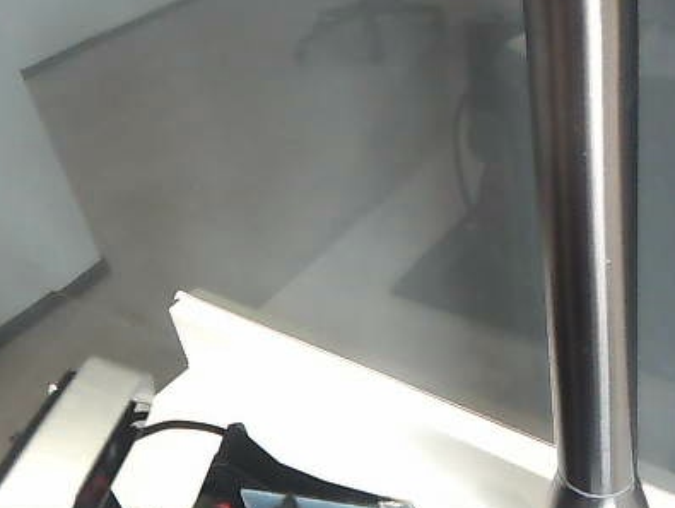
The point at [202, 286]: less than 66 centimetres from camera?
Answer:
Yep
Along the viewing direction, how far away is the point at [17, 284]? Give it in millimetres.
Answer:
754 millimetres
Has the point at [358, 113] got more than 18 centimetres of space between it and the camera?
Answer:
Yep
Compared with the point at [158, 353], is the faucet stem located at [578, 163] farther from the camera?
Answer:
Nope
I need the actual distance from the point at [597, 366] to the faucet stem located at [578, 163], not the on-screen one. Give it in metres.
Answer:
0.06 metres
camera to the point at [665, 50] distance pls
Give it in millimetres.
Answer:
235 millimetres
